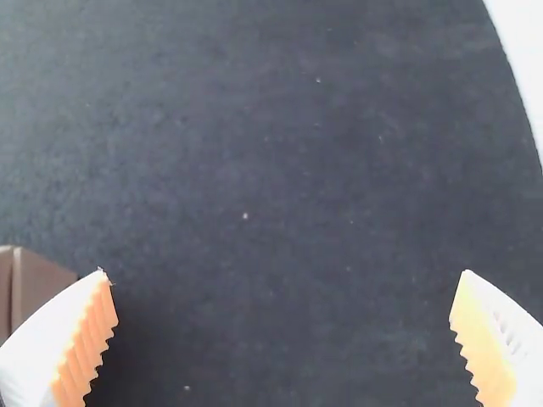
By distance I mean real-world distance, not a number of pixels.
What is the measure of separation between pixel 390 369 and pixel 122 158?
25.4 centimetres

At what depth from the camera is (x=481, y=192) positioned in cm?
33.3

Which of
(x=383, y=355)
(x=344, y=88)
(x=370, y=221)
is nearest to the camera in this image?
(x=383, y=355)

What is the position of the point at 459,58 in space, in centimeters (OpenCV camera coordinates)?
(16.5, -14.2, 37.5)

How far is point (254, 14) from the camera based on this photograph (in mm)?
391

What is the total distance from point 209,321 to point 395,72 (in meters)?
0.250

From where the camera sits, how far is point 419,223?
0.327 m

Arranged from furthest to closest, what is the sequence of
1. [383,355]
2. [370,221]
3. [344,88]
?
1. [344,88]
2. [370,221]
3. [383,355]

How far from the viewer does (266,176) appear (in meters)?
0.341

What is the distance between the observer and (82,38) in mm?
391

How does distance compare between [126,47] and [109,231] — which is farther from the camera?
[126,47]

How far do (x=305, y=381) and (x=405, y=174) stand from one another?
16.8 cm

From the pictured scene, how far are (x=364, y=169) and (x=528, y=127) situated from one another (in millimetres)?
165

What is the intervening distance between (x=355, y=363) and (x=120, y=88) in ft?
0.950

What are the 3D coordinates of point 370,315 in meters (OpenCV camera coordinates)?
(0.063, 0.069, 0.307)

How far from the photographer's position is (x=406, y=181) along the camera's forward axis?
1.107ft

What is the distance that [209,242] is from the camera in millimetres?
326

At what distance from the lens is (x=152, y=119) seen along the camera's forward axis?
0.358m

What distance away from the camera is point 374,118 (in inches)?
13.96

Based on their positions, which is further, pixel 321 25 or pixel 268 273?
pixel 321 25

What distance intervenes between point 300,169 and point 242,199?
0.048 metres

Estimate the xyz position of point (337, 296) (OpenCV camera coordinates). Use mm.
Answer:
(40, 56, 312)

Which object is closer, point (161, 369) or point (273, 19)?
point (161, 369)
